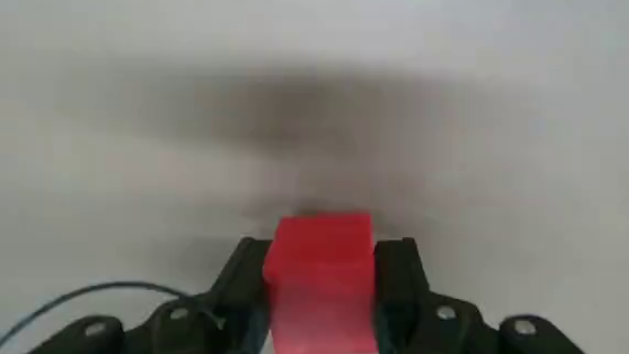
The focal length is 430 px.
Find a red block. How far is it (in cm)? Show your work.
Position in the image: (320, 264)
Edge pixels: (269, 288), (374, 283)
Size in pixels = sqrt((374 - 269)^2 + (288 - 283)^2) = 105 px
Physical size ≈ 2.9 cm
Depth = focal length * physical size / size in pixels = 430 * 2.9 / 105 = 11.9 cm
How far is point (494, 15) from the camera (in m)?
0.164
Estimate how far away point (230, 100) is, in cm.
16.8
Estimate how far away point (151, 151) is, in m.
0.171
